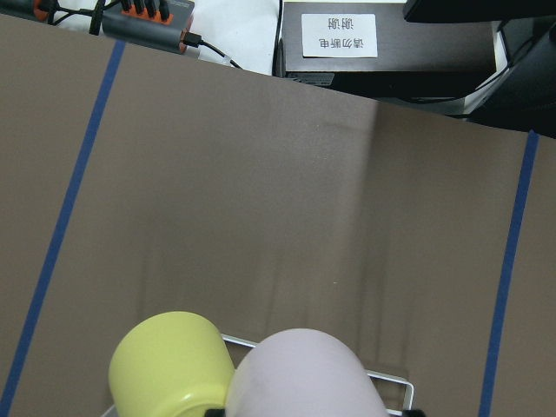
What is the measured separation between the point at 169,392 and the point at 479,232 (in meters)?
0.304

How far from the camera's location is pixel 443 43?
432mm

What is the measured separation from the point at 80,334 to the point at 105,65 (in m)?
0.246

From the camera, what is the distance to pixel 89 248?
0.356 metres

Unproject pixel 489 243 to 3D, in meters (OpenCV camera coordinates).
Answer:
(0.194, 0.034, 0.369)

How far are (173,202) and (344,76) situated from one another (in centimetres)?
22.6

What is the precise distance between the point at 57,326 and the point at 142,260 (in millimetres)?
90

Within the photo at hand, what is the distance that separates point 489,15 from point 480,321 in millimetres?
274

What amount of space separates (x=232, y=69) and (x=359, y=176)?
15.8 centimetres

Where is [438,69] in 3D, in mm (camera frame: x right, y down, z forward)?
(169, -146, 427)

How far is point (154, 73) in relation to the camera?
38.0 centimetres

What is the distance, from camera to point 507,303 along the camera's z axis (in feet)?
1.188

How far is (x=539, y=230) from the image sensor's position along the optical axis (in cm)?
37.2

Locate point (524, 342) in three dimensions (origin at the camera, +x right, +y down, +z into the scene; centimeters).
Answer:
(21.9, 12.1, 35.8)

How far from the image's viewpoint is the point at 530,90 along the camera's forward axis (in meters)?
0.454

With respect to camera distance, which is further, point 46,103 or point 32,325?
point 46,103

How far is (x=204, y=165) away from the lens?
14.56 inches

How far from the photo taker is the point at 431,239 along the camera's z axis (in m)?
0.368

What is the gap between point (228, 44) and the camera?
494 millimetres
